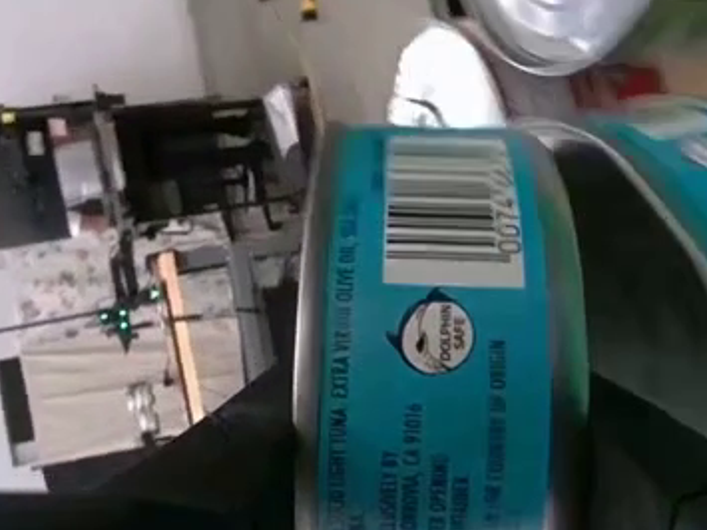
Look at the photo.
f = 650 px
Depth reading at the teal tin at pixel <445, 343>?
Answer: The depth is 0.07 metres.
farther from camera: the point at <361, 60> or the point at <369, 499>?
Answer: The point at <361, 60> is further.
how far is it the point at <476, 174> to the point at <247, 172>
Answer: 3.61 metres or so.
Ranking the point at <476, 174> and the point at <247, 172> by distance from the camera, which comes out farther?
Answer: My answer is the point at <247, 172>.
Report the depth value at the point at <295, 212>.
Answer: Its depth is about 3.53 metres.
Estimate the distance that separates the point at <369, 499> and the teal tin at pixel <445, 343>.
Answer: It comes to 0.02 metres.
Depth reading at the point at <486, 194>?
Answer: The point at <486, 194> sits about 0.08 metres away.
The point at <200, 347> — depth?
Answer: 3.07 metres.
